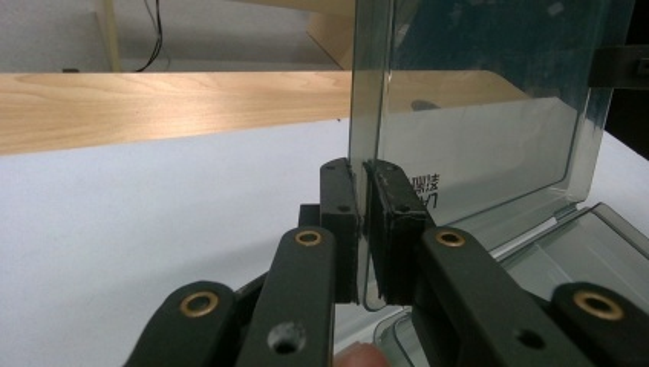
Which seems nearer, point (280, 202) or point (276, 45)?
point (280, 202)

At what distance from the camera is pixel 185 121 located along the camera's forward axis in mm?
237

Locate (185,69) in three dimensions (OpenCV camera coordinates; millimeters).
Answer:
(-616, -508, 1471)

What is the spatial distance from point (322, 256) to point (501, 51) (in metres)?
0.17

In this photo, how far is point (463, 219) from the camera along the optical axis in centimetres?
18.2

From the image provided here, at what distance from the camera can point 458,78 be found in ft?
0.54

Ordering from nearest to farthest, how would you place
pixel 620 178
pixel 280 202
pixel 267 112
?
pixel 280 202, pixel 267 112, pixel 620 178

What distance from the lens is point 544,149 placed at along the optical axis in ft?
0.68

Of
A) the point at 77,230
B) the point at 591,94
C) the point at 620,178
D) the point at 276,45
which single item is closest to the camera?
the point at 77,230

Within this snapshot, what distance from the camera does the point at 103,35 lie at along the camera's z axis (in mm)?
1344

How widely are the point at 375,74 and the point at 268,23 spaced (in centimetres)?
225.3

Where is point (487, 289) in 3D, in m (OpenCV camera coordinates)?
(0.029, 0.019, 0.058)

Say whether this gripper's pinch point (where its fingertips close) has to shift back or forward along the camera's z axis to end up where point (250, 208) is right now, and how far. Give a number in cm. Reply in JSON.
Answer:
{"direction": "forward", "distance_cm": 6.3}

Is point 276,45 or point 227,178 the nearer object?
point 227,178

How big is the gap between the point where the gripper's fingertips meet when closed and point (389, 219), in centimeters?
3.4

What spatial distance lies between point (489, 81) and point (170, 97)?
217mm

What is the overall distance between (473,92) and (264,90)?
7.26 inches

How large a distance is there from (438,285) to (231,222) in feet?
0.40

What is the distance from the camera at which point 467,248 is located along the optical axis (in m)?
0.07

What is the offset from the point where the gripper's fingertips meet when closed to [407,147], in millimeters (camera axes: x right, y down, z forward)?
(28, -19, 41)

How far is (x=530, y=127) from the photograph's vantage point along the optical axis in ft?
0.65

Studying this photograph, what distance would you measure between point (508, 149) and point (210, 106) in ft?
0.69

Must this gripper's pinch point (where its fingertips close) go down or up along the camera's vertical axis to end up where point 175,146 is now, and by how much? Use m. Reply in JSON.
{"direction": "up", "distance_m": 0.023}

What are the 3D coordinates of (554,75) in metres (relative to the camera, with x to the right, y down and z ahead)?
(0.137, -0.064, 0.196)

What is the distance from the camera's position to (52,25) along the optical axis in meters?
1.42

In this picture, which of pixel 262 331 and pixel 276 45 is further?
pixel 276 45

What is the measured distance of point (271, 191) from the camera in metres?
0.19
